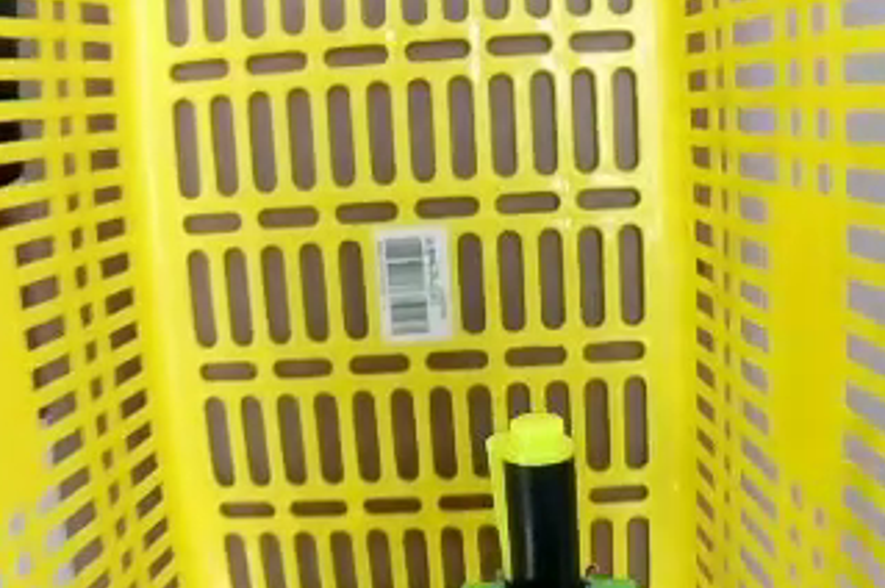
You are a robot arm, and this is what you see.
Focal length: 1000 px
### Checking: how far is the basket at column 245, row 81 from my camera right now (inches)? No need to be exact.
13 in

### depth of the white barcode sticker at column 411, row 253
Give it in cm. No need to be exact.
34 cm

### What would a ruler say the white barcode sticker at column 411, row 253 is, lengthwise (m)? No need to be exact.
0.04 m

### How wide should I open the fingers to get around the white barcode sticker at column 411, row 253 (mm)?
25 mm

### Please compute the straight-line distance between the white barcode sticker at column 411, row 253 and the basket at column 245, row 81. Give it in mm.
83 mm

